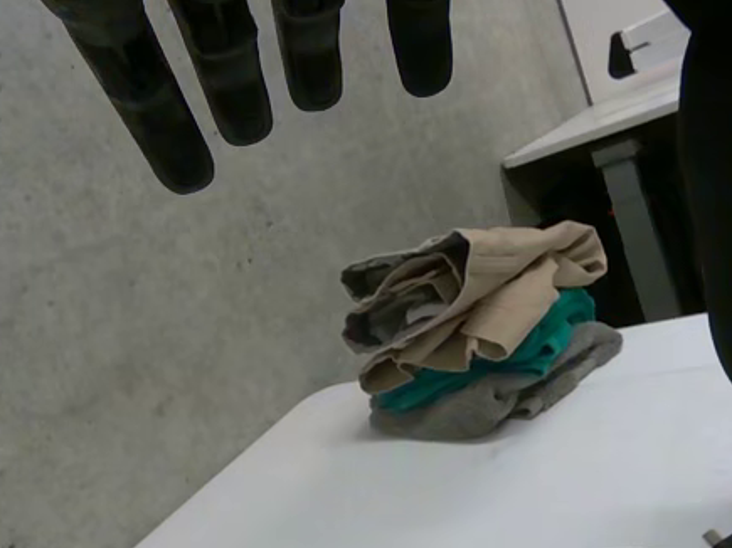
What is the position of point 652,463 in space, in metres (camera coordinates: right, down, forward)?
(0.206, 0.137, 0.451)

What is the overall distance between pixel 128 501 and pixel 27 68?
18.57 inches

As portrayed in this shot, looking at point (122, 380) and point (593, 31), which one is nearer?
point (122, 380)

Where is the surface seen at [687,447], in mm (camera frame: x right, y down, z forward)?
(232, 126, 449)

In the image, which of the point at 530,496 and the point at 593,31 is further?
the point at 593,31

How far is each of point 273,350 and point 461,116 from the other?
0.910 meters

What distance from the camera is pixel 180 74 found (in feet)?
2.991

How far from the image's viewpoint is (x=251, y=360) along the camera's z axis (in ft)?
2.944

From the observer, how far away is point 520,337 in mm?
536

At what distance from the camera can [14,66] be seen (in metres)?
0.737

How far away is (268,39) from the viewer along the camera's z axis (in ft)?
3.518

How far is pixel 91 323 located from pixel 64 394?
81 mm

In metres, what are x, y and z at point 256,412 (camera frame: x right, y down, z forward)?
(-0.143, 0.184, 0.880)

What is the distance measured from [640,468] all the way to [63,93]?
704mm

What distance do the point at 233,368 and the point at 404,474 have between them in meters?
0.349

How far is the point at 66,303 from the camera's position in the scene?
71.4cm

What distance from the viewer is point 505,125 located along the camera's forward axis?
6.008 ft

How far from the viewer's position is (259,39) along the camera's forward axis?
1059 millimetres

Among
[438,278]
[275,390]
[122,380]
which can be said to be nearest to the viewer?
[438,278]

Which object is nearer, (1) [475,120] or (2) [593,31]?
(1) [475,120]

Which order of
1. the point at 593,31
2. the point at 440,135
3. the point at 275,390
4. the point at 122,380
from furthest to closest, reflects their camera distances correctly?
the point at 593,31
the point at 440,135
the point at 275,390
the point at 122,380

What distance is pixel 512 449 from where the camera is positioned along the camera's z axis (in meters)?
0.551

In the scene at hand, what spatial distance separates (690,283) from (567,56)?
1.244m
